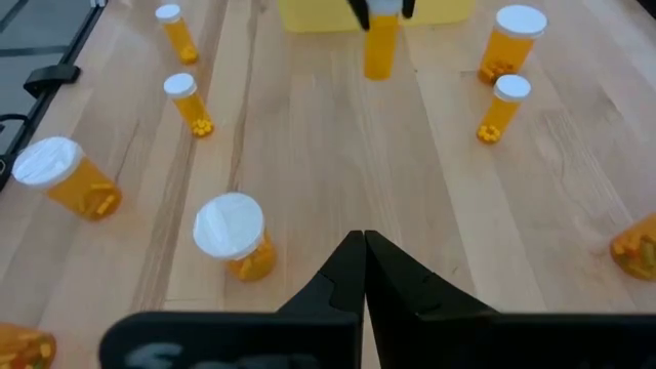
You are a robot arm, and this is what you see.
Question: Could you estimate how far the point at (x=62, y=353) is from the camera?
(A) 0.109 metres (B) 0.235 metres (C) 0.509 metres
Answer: (B)

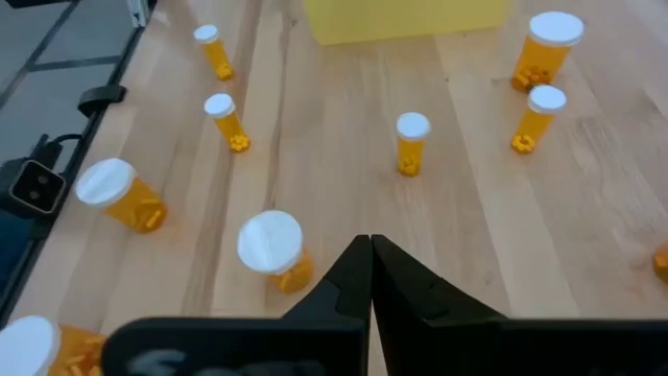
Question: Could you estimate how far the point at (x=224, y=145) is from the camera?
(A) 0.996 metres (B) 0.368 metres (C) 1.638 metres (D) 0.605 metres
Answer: (B)

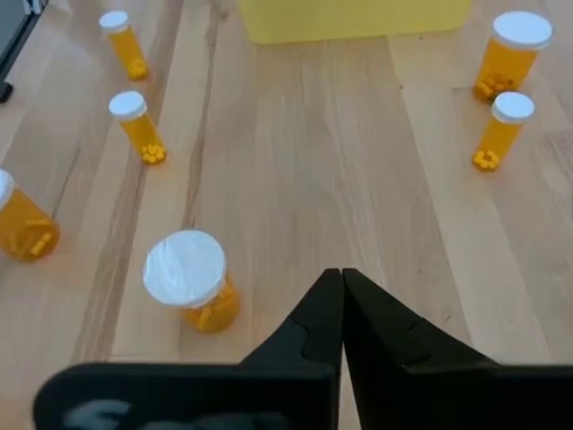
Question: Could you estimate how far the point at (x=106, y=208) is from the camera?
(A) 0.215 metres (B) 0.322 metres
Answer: (B)

